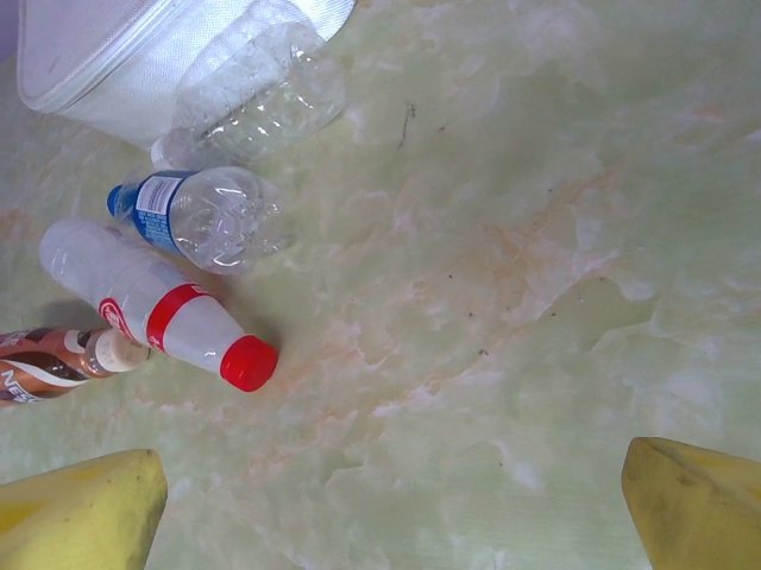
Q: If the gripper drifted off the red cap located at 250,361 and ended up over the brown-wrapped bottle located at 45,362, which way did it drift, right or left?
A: Left
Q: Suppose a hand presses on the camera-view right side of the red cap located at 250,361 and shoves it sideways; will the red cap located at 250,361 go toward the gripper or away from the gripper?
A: Away from the gripper
